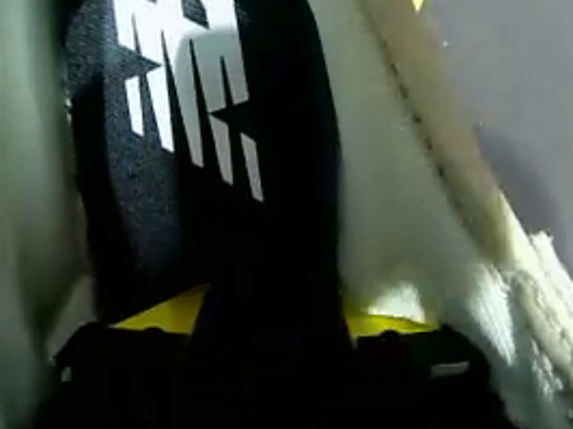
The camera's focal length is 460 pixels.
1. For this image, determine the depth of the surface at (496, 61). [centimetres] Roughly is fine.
Around 14 cm.
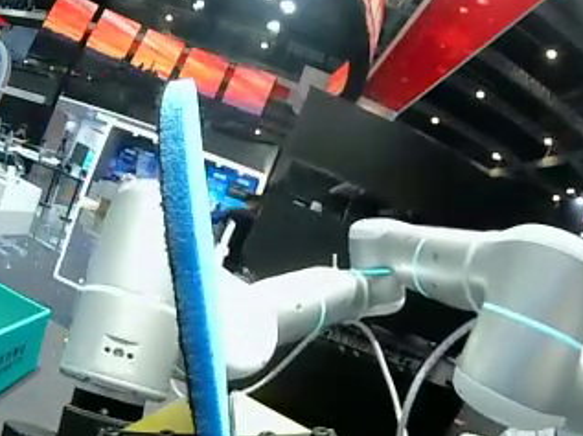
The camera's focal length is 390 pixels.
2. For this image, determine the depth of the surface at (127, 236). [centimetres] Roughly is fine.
Around 30 cm.
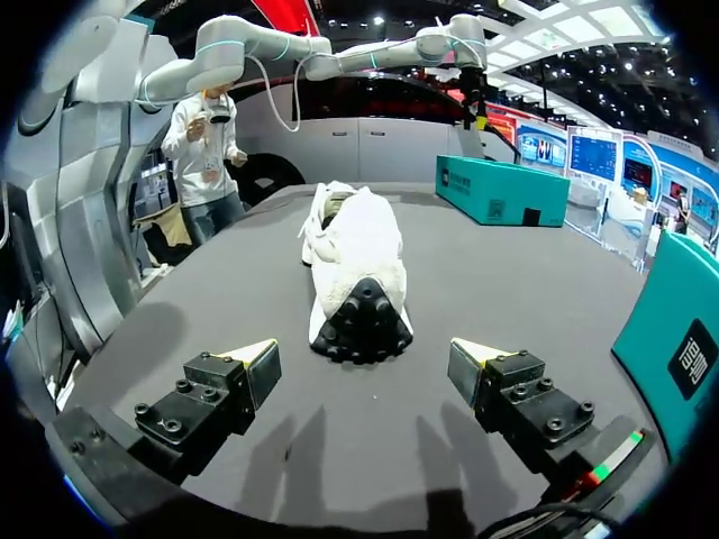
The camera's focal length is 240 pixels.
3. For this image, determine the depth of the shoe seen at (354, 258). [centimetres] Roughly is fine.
Around 15 cm.
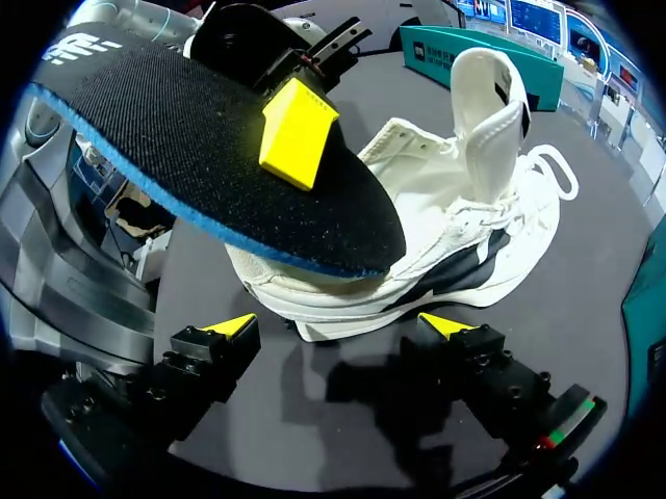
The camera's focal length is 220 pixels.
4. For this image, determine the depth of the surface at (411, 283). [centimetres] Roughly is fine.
Around 10 cm.
